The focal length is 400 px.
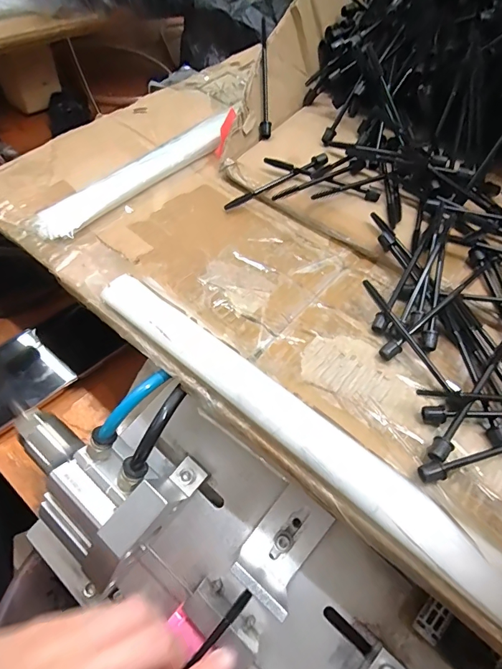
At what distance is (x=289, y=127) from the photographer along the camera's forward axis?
38.7cm

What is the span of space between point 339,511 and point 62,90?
690 millimetres

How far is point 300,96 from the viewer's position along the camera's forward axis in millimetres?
398

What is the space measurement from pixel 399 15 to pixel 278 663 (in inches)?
19.81

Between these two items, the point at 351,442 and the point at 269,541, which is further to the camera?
the point at 269,541

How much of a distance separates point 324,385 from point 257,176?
19.8cm

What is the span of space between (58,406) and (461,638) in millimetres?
338

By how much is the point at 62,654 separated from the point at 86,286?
201 millimetres

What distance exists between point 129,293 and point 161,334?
4.0cm

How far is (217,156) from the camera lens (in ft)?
1.167

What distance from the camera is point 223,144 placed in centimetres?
34.9

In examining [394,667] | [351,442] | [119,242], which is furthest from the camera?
[119,242]

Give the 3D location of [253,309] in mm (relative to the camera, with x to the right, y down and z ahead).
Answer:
(2, -17, 274)

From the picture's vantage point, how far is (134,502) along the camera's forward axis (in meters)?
0.225

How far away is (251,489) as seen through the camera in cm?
28.6

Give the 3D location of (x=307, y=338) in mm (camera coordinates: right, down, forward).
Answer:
(37, 3, 264)

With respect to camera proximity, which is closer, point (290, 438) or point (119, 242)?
point (290, 438)

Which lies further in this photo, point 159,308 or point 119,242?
point 119,242

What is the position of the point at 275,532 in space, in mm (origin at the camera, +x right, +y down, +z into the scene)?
(17, 134, 271)

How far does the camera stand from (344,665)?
0.248m

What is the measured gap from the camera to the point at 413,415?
24.0cm

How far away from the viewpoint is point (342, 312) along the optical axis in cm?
27.8

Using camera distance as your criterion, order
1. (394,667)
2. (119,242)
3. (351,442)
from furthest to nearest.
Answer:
(119,242)
(394,667)
(351,442)
